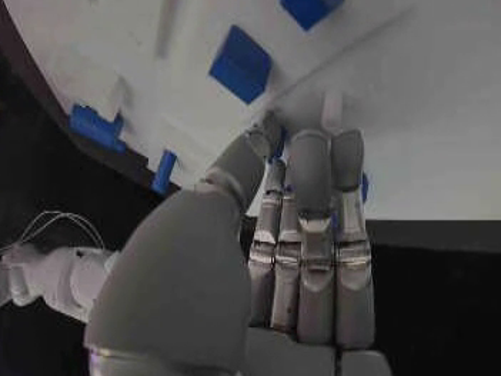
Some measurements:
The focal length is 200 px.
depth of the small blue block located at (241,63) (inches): 2.6
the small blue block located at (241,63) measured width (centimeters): 2.0
